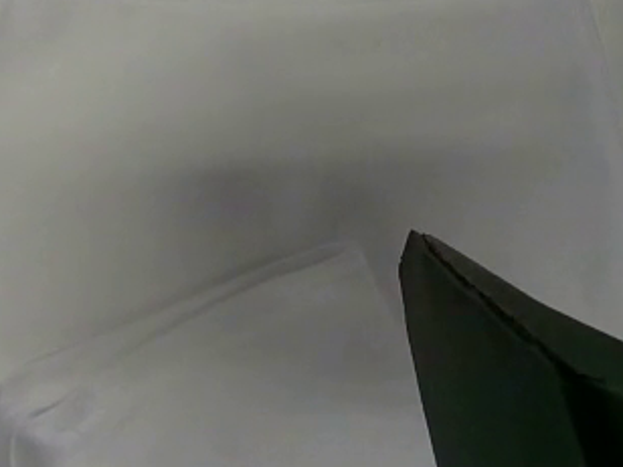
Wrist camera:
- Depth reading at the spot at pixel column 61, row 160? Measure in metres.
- 0.249 m
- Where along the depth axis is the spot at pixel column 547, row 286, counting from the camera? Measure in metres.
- 0.268 m
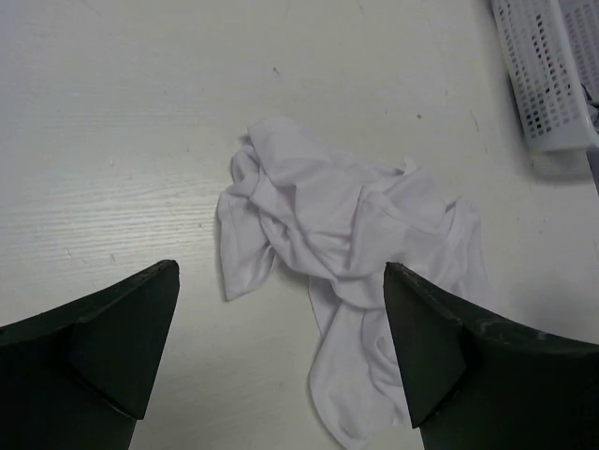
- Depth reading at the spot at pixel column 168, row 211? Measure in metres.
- 0.331 m
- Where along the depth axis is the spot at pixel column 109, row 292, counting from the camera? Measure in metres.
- 0.107 m
